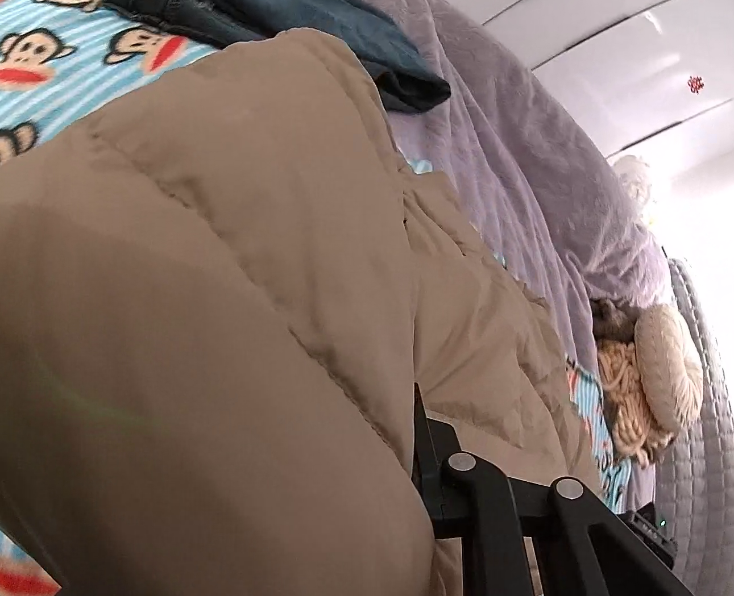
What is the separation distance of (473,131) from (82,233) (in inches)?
25.00

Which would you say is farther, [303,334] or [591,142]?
[591,142]

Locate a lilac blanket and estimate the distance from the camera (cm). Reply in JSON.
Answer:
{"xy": [509, 133], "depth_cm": 65.7}

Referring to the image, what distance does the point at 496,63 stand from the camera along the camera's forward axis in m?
0.588

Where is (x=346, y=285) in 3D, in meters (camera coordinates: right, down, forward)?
(-0.005, -0.003, 0.089)

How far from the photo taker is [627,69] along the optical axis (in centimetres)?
104.6

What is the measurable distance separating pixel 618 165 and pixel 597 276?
1293mm

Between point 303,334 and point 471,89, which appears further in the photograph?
point 471,89

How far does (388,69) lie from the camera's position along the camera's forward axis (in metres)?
0.365

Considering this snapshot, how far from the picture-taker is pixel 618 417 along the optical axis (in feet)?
2.043

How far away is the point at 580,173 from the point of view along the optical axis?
2.224 feet

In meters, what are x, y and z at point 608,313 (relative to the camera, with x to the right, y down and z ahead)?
(0.580, 0.036, 0.703)

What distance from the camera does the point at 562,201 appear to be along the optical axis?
2.299 ft

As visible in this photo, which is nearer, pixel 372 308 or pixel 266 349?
pixel 266 349

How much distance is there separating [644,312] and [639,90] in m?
1.262

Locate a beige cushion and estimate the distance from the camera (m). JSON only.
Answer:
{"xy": [667, 365], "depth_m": 0.599}

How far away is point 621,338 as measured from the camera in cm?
72.4

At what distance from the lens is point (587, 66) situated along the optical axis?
1.142 m

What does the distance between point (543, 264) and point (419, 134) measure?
0.371m
